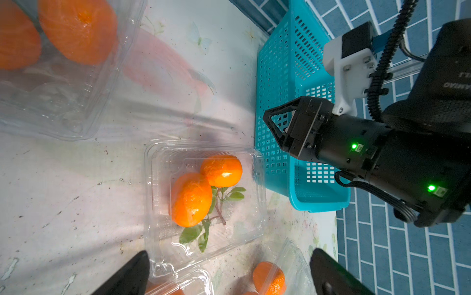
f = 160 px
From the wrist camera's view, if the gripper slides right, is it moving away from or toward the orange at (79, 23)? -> away from
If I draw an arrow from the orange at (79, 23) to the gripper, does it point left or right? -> right
